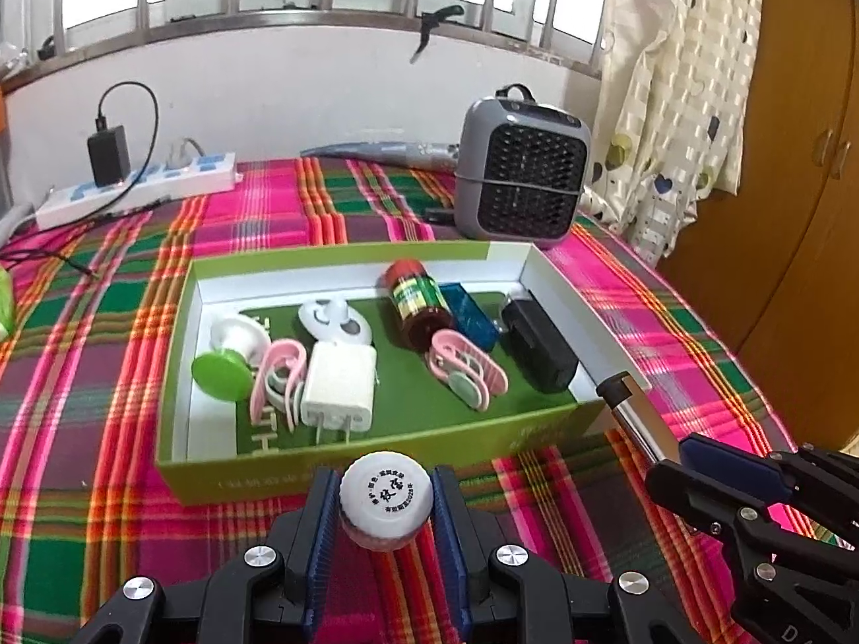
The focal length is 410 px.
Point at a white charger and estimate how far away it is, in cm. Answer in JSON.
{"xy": [342, 373], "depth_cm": 19.1}
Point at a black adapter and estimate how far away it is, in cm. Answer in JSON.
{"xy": [108, 149], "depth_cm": 32.2}
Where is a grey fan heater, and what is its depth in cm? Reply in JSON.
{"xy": [522, 155], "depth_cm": 27.4}
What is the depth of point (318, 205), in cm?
37.0
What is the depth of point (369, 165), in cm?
47.0
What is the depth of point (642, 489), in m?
0.180
